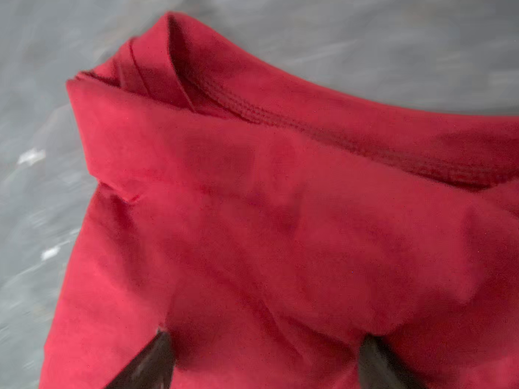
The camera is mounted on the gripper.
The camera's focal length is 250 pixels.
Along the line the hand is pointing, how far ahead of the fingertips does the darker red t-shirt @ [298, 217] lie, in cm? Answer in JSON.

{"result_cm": 2.0}

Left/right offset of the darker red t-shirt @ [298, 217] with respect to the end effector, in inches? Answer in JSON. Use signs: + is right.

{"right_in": 0.5}

